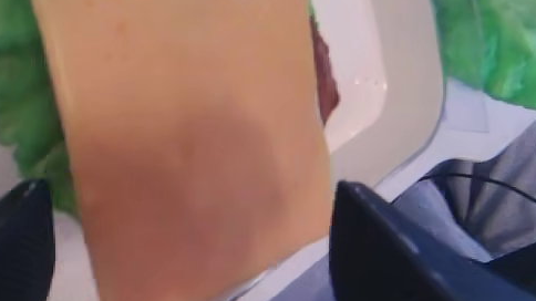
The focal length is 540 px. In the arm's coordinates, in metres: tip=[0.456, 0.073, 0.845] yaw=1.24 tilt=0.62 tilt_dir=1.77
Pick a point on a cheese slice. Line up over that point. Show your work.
Cheese slice: at (182, 68)
Going straight down, the gripper lands at: (159, 186)
Error right in the picture ~ 0.007 m
Error up in the picture ~ 0.029 m
Picture right, in the arm's axes = (cos(yaw), sin(yaw)) = (cos(1.24), sin(1.24)) = (0.325, 0.946)
Picture up, in the arm's axes = (-sin(yaw), cos(yaw)) = (-0.946, 0.325)
Move = error right * picture right + error up * picture up = 0.007 * (0.325, 0.946) + 0.029 * (-0.946, 0.325) = (-0.025, 0.016) m
Goal = tip + move = (0.456, 0.073) + (-0.025, 0.016) = (0.431, 0.089) m
Distance to move = sqrt((-0.025)**2 + 0.016**2) = 0.030 m
Already lined up (within 0.02 m)? 0.030 >= 0.02, so no
